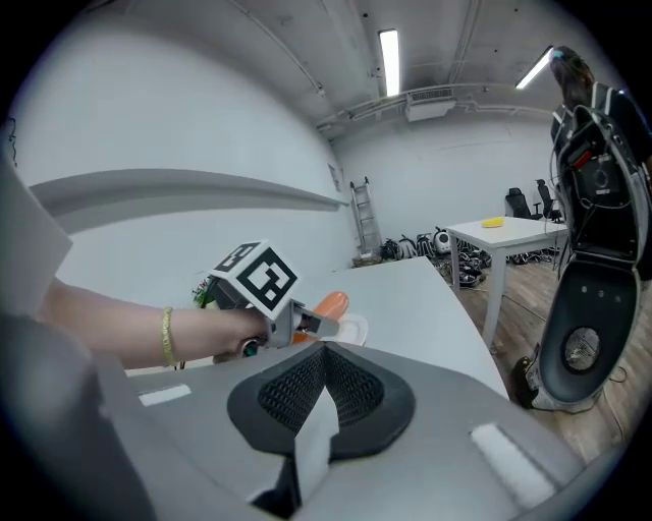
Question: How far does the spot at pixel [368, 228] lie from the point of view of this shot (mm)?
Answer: 3234 millimetres

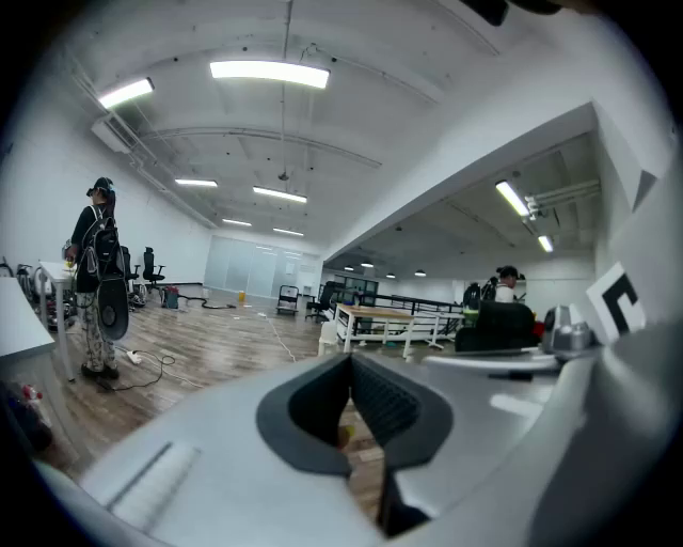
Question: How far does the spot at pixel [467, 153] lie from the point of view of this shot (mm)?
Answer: 1010 millimetres

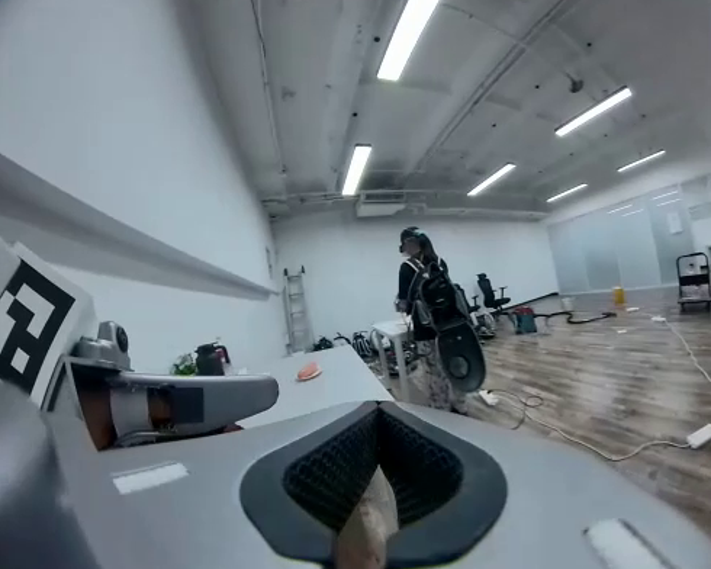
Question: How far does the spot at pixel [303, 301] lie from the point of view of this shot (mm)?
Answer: 4142 millimetres

